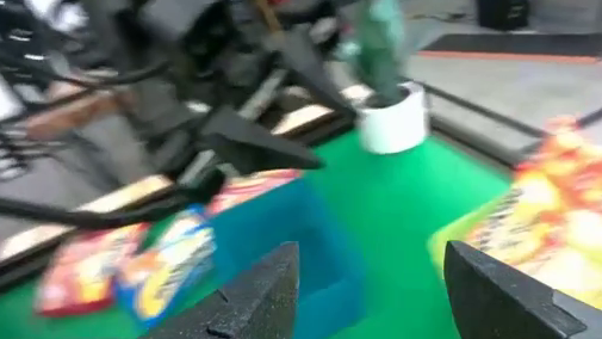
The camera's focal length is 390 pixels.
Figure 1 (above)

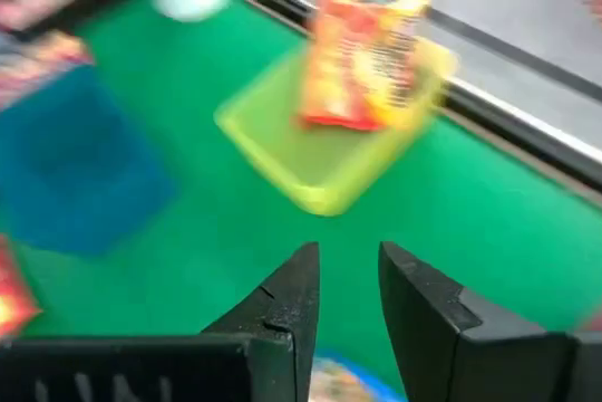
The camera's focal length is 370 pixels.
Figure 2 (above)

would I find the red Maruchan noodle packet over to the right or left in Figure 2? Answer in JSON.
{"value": "left"}
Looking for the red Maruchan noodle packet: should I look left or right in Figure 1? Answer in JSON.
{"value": "right"}
